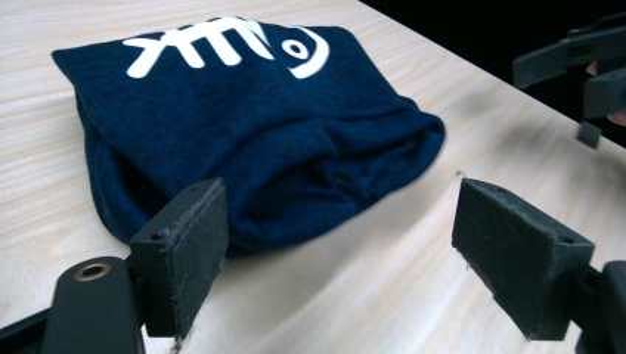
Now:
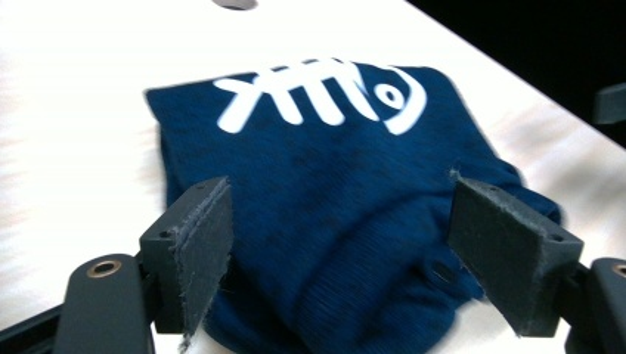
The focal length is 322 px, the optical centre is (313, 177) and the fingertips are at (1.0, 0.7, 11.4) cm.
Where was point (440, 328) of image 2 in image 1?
[335, 214]
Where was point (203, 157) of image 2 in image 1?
[110, 97]
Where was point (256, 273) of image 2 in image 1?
[164, 181]
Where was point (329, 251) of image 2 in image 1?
[225, 154]
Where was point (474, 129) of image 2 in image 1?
[375, 71]
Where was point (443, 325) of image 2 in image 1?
[338, 212]
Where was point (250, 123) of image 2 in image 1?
[154, 69]
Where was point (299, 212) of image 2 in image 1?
[200, 130]
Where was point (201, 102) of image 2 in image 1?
[110, 56]
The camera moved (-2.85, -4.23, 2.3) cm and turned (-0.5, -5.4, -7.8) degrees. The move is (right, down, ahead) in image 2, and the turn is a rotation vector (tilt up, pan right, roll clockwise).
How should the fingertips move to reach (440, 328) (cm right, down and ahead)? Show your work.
In image 1: (335, 214)
Lens distortion: small
Corrected for the turn = (335, 214) rotated by (0.5, 5.4, 7.8) degrees = (361, 216)
Shift in y = 216 - 328 = -112 px
Pixels from centre = 216 - 177 = 39 px
Depth = (focal length * move down - pixels from centre * move ahead) / shift = (322 * (-4.23) - 39 * 2.3) / (-112) = (-1362.06 - 89.7) / (-112) = -1451.76 / (-112) = 13.0 cm
Right of the camera = (x - centre x) * depth / focal length = (440 - 313) * 13.0 / 322 = 5.1 cm
Down from the camera = (y - centre y) * depth / focal length = (328 - 177) * 13.0 / 322 = 6.1 cm
From the fingertips = (right, down, depth) - fingertips = (5.1, 6.1, 13.0) - (1.0, 0.7, 11.4) = (4.1, 5.4, 1.6) cm
Between the fingers? no
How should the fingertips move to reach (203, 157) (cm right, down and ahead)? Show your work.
In image 1: (110, 97)
Lens distortion: small
Corrected for the turn = (110, 97) rotated by (0.5, 5.4, 7.8) degrees = (162, 75)
Shift in y = 75 - 157 = -82 px
Pixels from centre = 75 - 177 = -102 px
Depth = (focal length * move down - pixels from centre * move ahead) / shift = (322 * (-4.23) - (-102) * 2.3) / (-82) = (-1362.06 - (-234.6)) / (-82) = -1127.46 / (-82) = 13.7 cm
Right of the camera = (x - centre x) * depth / focal length = (203 - 313) * 13.7 / 322 = -4.7 cm
Down from the camera = (y - centre y) * depth / focal length = (157 - 177) * 13.7 / 322 = -0.9 cm
From the fingertips = (right, down, depth) - fingertips = (-4.7, -0.9, 13.7) - (1.0, 0.7, 11.4) = (-5.7, -1.6, 2.3) cm
Between the fingers? no
